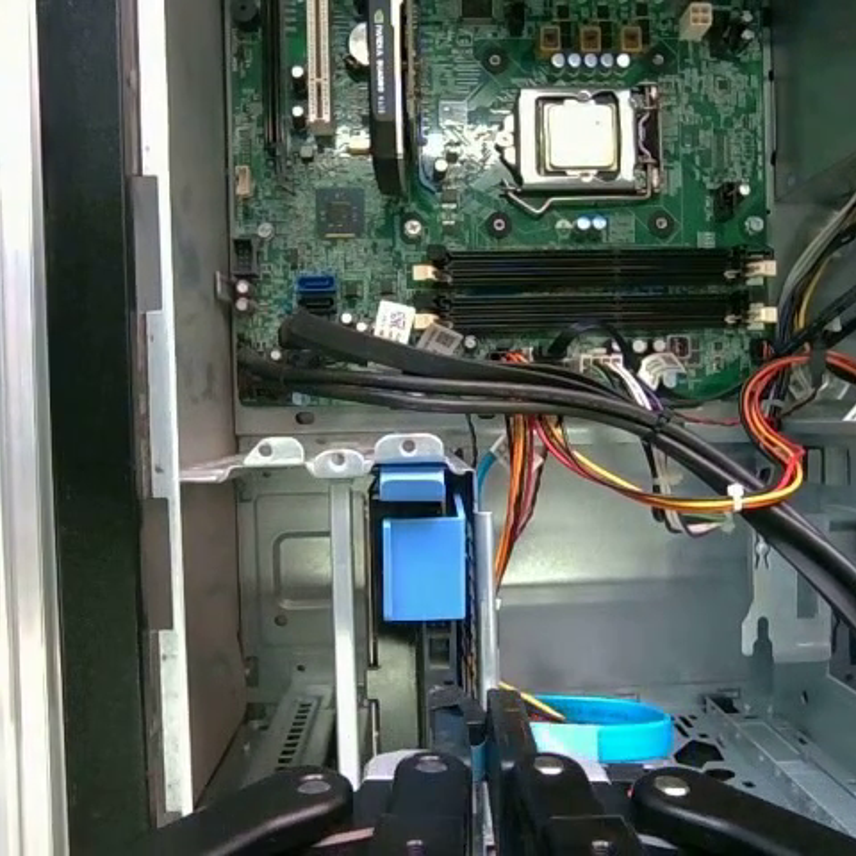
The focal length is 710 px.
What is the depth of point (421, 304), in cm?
31.0
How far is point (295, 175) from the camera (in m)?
0.315
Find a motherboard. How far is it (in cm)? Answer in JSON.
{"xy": [480, 179], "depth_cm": 31.8}
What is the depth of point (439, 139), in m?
0.317
